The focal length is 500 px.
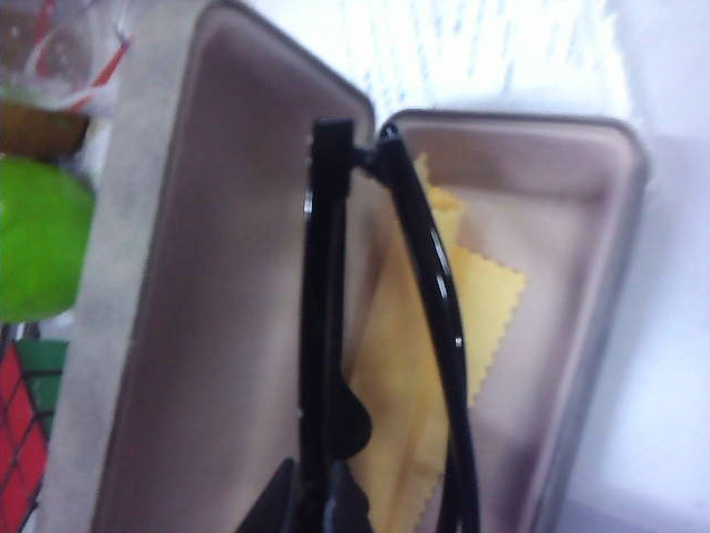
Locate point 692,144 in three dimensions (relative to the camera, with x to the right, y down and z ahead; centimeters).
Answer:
(6.9, -2.5, 10.2)

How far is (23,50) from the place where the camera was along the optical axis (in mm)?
165

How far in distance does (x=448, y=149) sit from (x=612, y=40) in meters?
0.042

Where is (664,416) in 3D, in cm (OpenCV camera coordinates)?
(6.2, 3.0, 10.0)

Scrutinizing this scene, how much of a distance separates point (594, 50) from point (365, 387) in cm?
9.5

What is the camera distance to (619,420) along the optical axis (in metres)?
0.105

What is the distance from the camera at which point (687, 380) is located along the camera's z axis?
9.8cm

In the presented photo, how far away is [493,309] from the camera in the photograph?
4.76 inches

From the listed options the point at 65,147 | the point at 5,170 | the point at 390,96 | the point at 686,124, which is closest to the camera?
the point at 686,124

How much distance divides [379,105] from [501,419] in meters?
0.092

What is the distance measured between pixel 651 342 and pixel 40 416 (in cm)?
17.7

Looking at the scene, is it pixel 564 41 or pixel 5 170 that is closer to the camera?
pixel 564 41

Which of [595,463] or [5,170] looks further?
[5,170]

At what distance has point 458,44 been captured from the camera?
0.133m

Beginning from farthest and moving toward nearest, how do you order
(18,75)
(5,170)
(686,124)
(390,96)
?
(5,170)
(18,75)
(390,96)
(686,124)

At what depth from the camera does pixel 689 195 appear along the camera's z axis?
102 mm

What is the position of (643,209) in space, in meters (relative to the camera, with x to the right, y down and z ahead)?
(0.061, -0.012, 0.106)

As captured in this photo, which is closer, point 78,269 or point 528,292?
point 528,292

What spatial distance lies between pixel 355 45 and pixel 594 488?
134 millimetres

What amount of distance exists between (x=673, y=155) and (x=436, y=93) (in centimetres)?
6.0

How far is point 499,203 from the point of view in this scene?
0.405 ft

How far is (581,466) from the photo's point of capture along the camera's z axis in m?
0.108

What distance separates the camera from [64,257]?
234 mm
